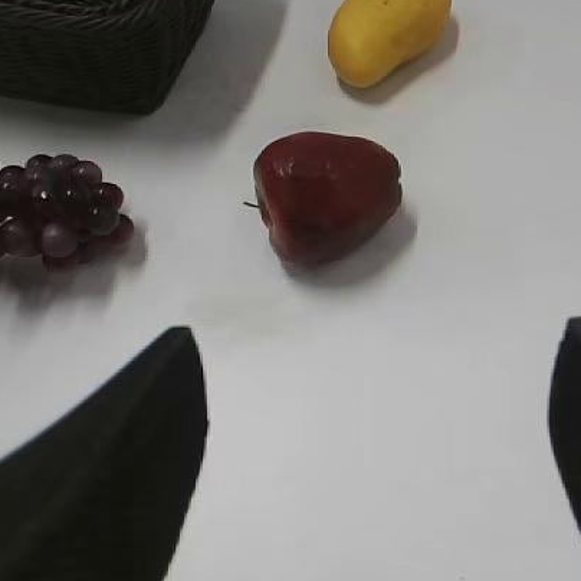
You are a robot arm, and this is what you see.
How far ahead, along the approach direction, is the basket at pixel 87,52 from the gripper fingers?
33 cm

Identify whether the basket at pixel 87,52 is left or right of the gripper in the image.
left

